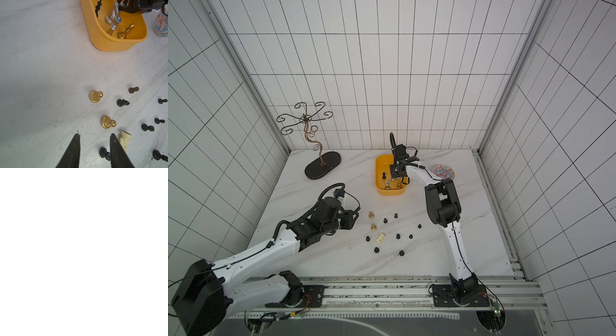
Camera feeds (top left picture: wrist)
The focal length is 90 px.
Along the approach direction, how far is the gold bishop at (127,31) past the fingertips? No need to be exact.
25 cm
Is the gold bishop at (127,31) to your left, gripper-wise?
no
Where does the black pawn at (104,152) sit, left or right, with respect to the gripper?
right
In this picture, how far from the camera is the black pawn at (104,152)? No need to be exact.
19 cm
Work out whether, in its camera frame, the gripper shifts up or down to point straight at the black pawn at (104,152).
down
